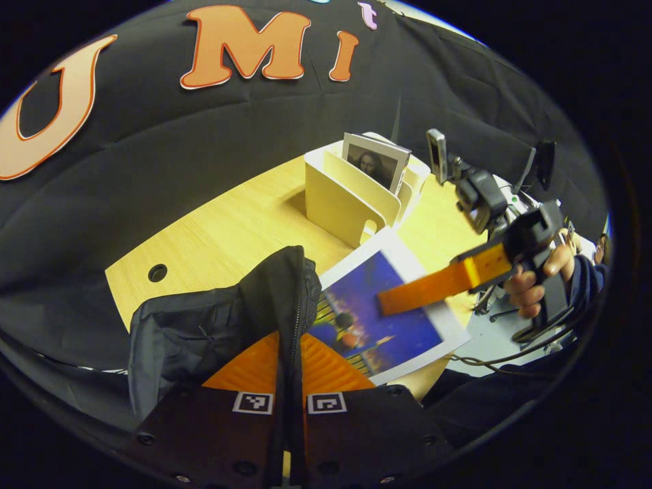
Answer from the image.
<question>Tell me which of point (141, 187) and point (183, 216) sits nearer to the lens.</question>
<answer>point (141, 187)</answer>
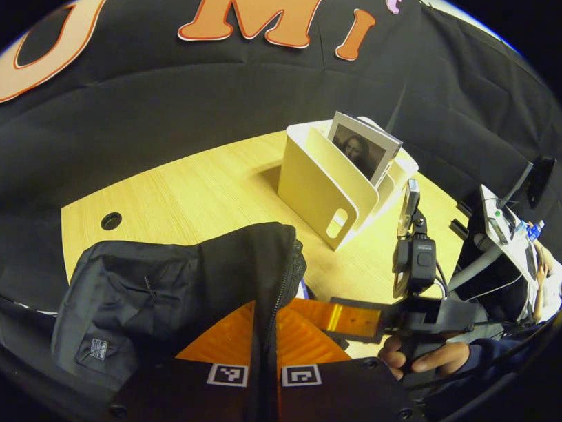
<question>Tell me which of point (188, 104) and point (290, 354) sits nearer to the lens.</question>
<answer>point (290, 354)</answer>
